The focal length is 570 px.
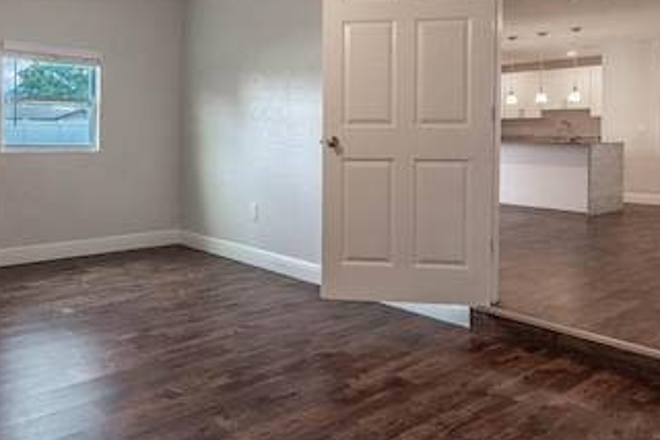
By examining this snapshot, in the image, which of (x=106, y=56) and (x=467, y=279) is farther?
(x=106, y=56)

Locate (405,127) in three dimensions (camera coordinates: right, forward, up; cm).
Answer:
(40, 339, 55)

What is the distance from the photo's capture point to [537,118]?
11.7m

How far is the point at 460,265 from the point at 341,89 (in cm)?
119

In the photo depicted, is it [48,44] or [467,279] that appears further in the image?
[48,44]

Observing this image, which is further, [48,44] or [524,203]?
[524,203]

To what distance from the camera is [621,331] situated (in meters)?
3.36

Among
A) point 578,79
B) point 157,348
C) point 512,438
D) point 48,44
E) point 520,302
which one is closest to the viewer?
point 512,438

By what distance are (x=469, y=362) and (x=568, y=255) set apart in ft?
8.69

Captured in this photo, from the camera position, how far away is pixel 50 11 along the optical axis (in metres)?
4.49

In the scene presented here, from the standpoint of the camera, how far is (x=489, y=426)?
8.14 ft

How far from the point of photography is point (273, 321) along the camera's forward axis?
3.54 metres

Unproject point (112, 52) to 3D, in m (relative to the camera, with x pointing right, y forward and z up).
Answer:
(-2.05, 4.93, 1.57)

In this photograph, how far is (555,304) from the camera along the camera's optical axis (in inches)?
150

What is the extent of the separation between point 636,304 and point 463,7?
204 centimetres

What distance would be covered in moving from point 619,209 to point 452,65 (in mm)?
6189

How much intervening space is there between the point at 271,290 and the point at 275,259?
0.52m

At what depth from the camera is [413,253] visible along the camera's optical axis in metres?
3.51

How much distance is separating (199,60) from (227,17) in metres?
0.59

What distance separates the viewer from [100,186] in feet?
16.6

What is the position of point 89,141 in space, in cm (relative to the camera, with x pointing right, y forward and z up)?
(-228, 500, 73)

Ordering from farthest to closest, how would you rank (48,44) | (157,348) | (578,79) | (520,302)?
(578,79), (48,44), (520,302), (157,348)

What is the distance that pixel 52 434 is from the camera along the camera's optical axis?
2.09 metres
